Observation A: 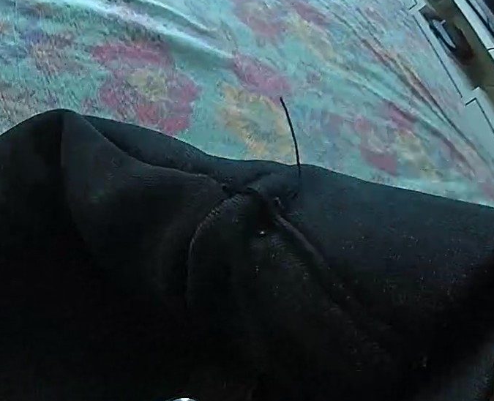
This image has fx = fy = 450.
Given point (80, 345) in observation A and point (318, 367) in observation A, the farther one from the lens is point (80, 345) in observation A.
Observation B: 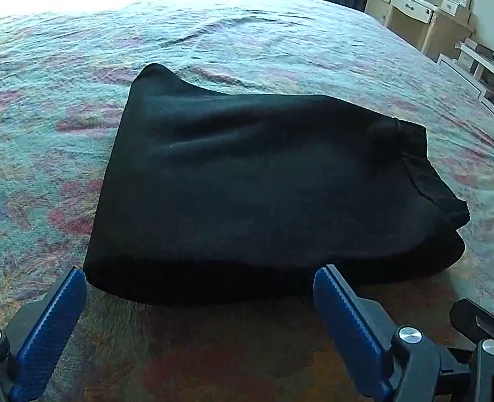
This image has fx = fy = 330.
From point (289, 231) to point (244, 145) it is 3.0 inches.
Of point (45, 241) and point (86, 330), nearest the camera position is point (86, 330).
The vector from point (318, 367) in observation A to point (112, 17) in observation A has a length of 10.1 inches.
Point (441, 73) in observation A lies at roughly 32.7 inches from the camera.
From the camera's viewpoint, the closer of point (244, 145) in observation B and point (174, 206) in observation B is point (174, 206) in observation B.
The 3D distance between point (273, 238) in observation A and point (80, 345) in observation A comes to 3.8 inches.
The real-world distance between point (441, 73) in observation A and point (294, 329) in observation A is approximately 34.7 inches.
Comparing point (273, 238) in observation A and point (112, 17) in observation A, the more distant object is point (112, 17) in observation A.
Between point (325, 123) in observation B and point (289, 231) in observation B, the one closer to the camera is point (289, 231) in observation B.
